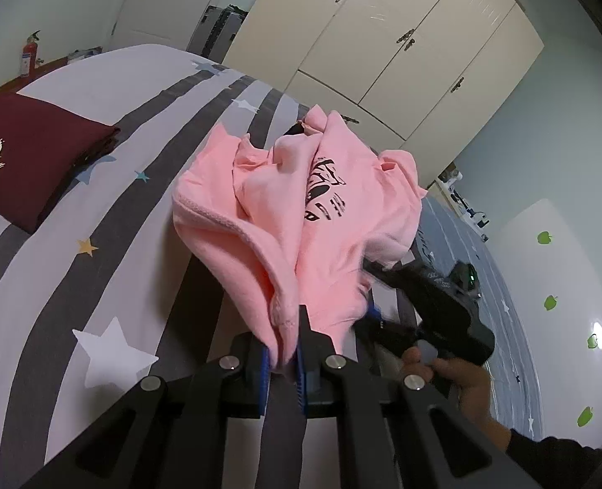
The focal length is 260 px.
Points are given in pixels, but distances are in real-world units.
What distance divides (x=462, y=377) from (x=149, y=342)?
26.7 centimetres

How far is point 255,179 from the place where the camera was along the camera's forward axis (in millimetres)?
161

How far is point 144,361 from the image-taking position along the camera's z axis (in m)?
0.153

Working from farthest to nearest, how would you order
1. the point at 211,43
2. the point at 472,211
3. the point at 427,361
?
the point at 472,211, the point at 211,43, the point at 427,361

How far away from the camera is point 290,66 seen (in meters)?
1.151

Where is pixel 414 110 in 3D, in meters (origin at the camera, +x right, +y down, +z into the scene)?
(0.705, -0.810, 1.311)

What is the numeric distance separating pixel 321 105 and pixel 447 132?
33.92 inches

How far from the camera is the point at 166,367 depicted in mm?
161

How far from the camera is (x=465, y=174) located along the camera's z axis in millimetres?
1743

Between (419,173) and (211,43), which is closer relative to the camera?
(211,43)

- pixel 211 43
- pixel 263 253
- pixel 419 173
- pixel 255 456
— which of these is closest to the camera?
pixel 263 253

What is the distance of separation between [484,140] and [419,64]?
3.380ft

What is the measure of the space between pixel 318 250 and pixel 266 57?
1.402 meters

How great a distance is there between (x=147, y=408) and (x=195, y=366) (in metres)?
0.143

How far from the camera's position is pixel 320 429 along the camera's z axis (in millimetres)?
192

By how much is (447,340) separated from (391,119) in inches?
58.99

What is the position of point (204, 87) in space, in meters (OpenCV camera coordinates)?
(-0.221, -0.374, 0.496)

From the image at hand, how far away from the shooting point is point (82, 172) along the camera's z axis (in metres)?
0.206

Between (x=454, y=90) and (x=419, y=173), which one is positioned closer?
(x=454, y=90)

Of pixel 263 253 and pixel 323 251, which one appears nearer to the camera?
pixel 263 253

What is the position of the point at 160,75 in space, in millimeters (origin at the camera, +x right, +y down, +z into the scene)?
(-321, -401, 440)

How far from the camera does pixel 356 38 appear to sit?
102.0cm

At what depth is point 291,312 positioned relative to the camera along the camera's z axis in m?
0.097
